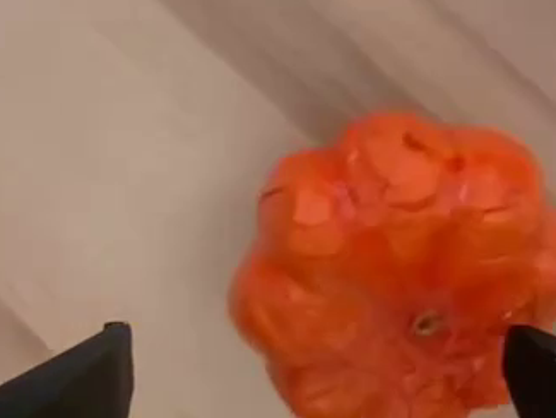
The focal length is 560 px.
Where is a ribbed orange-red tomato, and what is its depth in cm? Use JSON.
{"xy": [408, 300], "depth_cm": 11.3}
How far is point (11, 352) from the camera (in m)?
0.186
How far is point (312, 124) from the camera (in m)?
0.161
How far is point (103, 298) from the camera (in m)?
0.179
